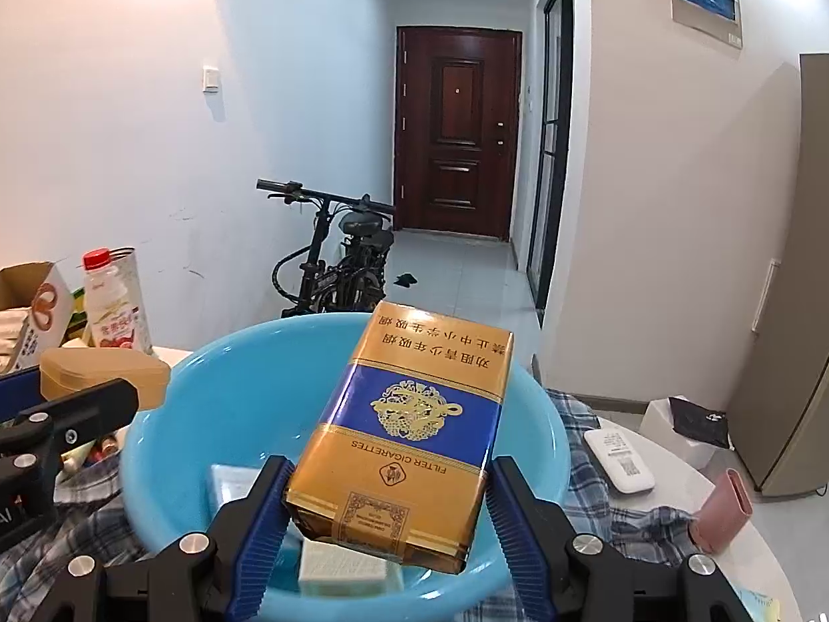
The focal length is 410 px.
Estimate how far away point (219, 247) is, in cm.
136.6
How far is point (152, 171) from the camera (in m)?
0.955
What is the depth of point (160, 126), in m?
0.923
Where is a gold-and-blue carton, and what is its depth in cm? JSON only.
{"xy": [388, 477], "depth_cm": 10.7}
